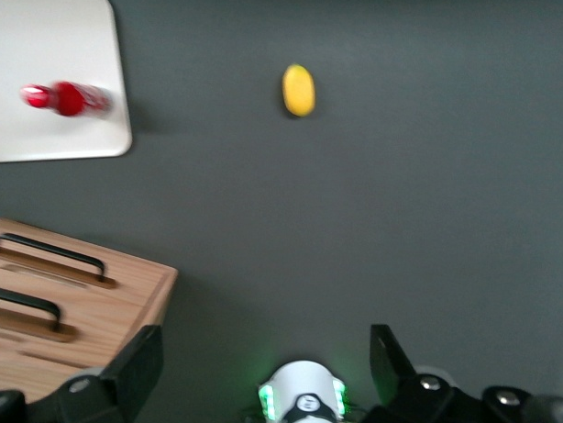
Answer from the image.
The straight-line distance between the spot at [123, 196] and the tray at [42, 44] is 10.9in.
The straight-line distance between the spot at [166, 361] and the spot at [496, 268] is 29.1in.
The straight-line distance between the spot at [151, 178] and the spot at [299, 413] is 20.2in.
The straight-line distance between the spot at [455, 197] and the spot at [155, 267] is 23.9in.
